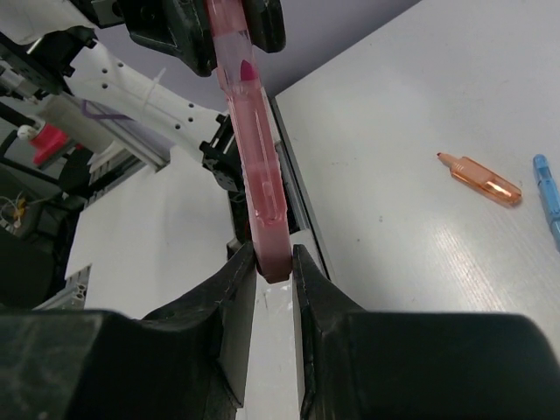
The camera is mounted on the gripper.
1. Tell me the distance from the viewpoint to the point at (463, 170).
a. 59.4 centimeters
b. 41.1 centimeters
b.
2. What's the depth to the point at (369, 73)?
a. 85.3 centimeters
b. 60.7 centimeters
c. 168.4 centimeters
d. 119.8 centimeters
b.
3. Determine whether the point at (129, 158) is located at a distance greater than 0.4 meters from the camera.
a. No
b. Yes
b.
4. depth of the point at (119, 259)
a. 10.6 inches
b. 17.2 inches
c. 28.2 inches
c.
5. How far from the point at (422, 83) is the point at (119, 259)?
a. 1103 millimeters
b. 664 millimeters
b.
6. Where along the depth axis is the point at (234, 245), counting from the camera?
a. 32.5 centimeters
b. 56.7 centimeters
b.
